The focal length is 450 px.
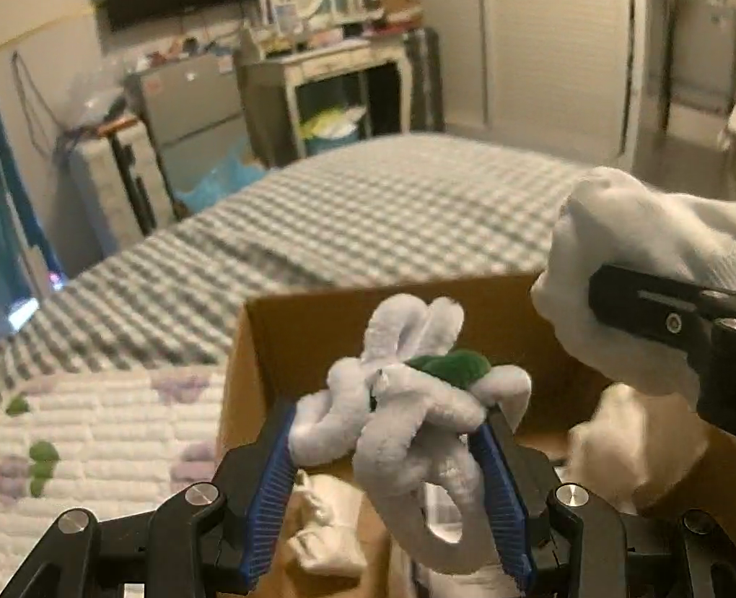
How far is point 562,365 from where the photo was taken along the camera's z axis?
0.26 metres

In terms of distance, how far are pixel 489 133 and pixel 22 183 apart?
2434 mm

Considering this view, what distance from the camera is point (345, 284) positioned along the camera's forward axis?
0.39m

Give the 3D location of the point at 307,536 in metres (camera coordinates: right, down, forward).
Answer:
(-0.031, 0.120, 0.201)

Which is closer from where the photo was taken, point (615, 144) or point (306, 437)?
point (306, 437)

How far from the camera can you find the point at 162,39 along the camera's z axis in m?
1.56

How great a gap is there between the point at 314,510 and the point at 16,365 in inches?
11.93

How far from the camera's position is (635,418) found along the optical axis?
16.8 cm

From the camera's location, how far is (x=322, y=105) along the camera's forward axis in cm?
212.6

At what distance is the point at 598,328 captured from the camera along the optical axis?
13.2 cm

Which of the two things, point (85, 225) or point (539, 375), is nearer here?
point (539, 375)

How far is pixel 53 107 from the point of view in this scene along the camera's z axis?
1360 mm

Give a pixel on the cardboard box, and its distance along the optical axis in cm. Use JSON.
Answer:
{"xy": [273, 383], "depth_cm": 23.8}

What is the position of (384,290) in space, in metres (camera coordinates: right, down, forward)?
(0.008, -0.004, 0.221)

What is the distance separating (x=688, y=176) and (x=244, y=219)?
2542 mm

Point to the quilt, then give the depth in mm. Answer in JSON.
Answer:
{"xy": [114, 448], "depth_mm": 250}

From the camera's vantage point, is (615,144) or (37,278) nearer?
(37,278)

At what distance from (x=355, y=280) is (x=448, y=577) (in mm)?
271

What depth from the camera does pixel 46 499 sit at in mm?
217
